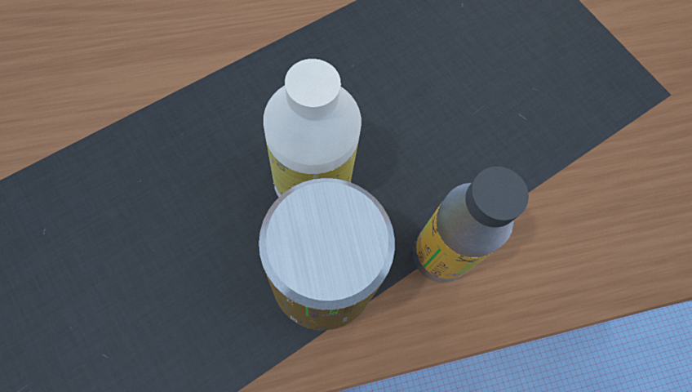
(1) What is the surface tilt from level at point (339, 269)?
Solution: 0°
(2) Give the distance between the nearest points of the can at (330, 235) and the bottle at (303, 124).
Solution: 13 millimeters
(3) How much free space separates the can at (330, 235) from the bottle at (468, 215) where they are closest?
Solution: 33 millimeters
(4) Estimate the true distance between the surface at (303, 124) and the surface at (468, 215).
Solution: 105 millimeters
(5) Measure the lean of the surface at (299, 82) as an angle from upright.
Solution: 90°
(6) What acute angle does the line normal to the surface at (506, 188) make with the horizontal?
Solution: 90°
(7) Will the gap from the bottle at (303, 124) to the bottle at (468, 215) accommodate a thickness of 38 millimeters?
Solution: yes
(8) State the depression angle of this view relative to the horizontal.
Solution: 69°
